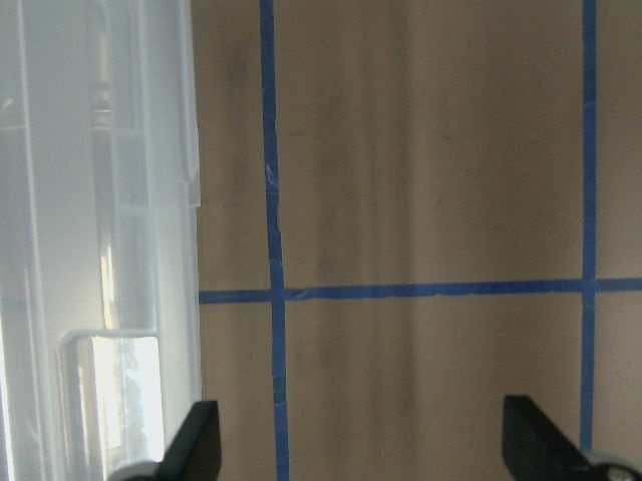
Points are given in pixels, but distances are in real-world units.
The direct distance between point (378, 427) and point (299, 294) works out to 122 mm.
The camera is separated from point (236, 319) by 355 mm.
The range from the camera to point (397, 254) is 352 mm.
